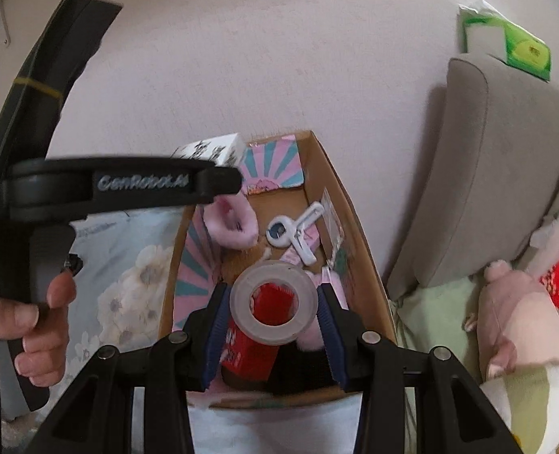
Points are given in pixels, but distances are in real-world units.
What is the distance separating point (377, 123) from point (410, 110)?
5.7 cm

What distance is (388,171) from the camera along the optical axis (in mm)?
364

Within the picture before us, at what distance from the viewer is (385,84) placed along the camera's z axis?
10.36 inches

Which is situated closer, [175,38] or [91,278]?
[175,38]

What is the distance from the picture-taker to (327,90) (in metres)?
0.271

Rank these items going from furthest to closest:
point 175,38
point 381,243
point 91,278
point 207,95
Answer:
1. point 381,243
2. point 91,278
3. point 207,95
4. point 175,38

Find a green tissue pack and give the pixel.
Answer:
[506, 41]

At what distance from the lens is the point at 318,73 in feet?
0.832

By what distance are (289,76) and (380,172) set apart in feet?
0.670

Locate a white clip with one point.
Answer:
(292, 234)

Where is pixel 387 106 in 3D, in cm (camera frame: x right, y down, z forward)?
(14.7, -16.2, 28.7)

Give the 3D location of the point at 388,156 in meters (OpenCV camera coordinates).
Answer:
(0.167, -0.108, 0.345)

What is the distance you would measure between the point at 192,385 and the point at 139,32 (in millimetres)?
327

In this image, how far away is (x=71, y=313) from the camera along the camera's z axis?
30.7 cm

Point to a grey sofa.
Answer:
[494, 177]

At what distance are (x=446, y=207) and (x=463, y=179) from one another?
0.059 m

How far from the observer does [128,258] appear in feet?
1.191

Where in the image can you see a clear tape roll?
(274, 303)

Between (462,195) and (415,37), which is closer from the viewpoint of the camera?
(415,37)

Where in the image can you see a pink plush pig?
(522,311)

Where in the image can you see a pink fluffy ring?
[232, 224]

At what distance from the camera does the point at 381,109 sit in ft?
0.950

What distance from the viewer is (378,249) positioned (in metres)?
0.511
